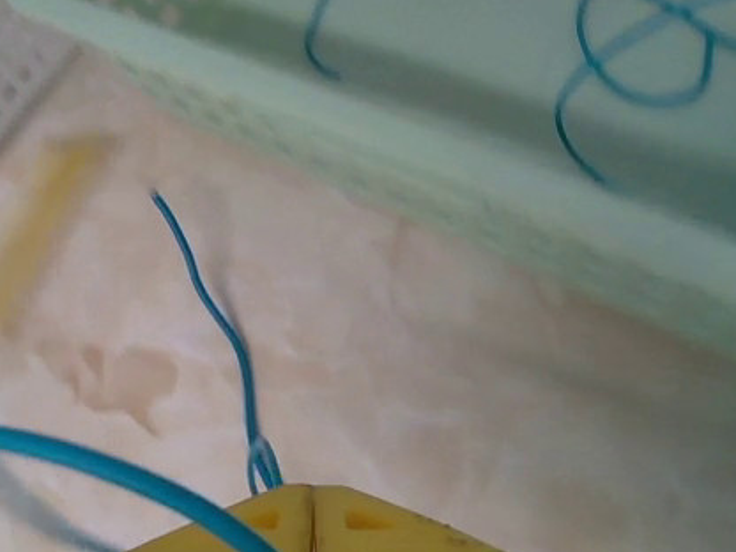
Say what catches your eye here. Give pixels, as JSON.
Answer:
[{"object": "blue cable", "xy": [66, 460]}, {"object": "pale green basket", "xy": [276, 119]}]

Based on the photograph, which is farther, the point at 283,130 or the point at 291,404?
the point at 291,404

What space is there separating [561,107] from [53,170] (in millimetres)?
197

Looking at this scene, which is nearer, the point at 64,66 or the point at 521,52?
the point at 521,52

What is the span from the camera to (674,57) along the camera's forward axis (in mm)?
237

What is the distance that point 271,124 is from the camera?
20.1 cm

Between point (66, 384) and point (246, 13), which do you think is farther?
point (246, 13)

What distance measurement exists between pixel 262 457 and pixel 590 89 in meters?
0.163

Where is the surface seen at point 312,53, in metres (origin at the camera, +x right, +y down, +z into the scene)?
(-0.022, -0.086, 0.266)

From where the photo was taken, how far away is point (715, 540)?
19.1 centimetres

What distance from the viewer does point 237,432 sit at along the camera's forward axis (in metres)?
0.223

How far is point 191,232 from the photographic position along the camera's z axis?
9.91 inches

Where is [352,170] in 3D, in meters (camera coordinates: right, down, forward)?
(-0.005, -0.032, 0.209)

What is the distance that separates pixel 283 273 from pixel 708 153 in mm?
141

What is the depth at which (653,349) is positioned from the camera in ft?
0.690

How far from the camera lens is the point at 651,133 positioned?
230 millimetres

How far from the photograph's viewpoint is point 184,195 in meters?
0.257

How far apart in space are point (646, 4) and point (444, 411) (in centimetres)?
15.7
